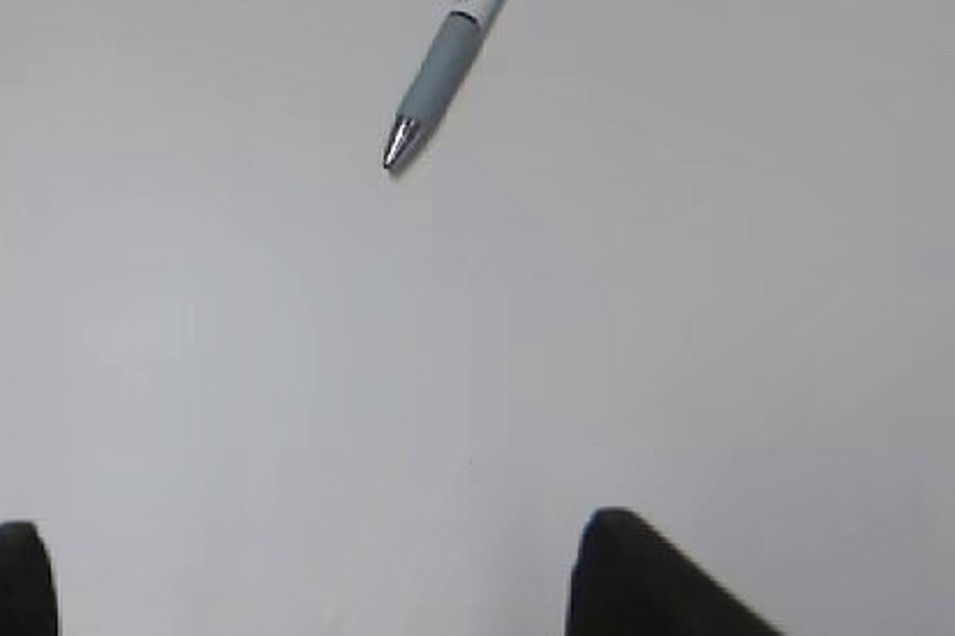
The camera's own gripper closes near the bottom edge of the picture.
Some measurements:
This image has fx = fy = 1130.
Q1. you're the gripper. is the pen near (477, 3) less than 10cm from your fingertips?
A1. No.

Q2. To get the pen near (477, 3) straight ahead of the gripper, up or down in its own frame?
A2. Up.

